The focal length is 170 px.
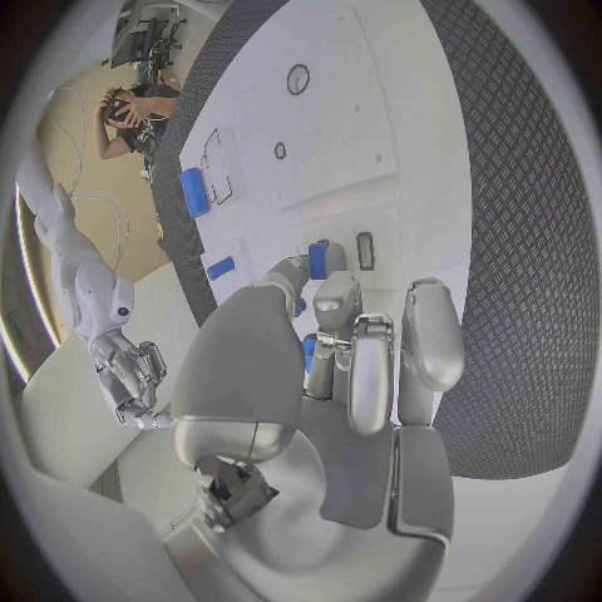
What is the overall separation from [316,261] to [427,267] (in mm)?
82

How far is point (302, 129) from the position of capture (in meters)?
0.106

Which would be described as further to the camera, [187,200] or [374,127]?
[187,200]

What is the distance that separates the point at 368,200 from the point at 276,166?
3.32 inches

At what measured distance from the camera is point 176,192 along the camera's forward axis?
0.295m

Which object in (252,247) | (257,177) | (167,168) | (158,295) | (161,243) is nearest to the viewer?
(257,177)

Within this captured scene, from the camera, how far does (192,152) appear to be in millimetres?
199

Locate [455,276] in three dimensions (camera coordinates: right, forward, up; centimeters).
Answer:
(10.5, 8.9, 1.5)

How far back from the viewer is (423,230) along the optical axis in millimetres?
93

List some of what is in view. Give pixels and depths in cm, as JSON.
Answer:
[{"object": "blue peg", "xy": [317, 260], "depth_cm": 12.8}]

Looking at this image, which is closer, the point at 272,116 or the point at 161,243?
the point at 272,116

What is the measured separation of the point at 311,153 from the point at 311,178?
16mm

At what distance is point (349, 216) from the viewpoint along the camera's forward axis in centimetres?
11.9

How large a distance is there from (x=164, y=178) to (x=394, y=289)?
1.736 ft

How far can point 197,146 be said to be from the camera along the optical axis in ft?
0.614

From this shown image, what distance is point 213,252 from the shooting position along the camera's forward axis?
0.245 meters

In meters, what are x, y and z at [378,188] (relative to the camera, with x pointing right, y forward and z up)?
(0.051, 0.101, 0.063)

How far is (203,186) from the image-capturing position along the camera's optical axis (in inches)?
8.07
